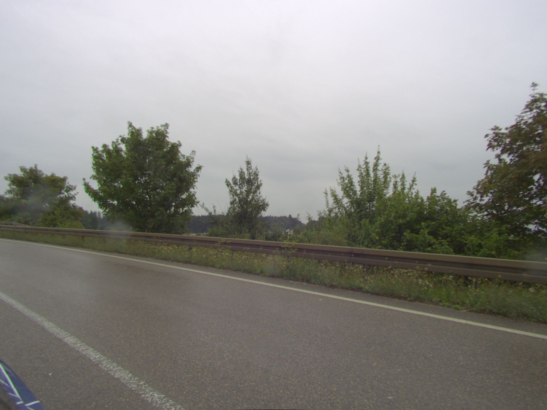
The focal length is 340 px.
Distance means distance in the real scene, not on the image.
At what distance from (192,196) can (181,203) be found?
236 cm

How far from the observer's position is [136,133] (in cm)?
1752

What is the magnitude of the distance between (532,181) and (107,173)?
17620 mm

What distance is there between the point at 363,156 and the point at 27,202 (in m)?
26.3

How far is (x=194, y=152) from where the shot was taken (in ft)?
59.2

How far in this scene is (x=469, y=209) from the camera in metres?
8.73

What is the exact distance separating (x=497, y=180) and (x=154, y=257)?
10.2m

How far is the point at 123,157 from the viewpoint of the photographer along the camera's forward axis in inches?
774

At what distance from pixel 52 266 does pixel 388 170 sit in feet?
35.0

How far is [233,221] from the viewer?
2008 cm

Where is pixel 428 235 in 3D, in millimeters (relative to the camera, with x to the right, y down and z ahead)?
(3715, 705, 8183)

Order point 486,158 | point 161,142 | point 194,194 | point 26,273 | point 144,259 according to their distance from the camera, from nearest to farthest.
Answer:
point 26,273
point 486,158
point 144,259
point 161,142
point 194,194

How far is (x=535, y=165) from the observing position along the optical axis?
25.3ft

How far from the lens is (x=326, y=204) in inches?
606

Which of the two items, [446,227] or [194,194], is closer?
[446,227]

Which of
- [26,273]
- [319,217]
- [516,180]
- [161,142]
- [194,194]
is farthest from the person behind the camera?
[194,194]

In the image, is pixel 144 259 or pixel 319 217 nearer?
pixel 144 259

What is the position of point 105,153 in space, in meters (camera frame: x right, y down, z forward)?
(-8.84, -2.65, 18.01)

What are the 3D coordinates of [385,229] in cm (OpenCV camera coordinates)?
(336, 73, 1024)

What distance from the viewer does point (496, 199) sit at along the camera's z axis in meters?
9.43

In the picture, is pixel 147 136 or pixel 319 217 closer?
pixel 319 217

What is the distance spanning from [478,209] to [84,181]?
735 inches

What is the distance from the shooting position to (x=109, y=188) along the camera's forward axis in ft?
62.9
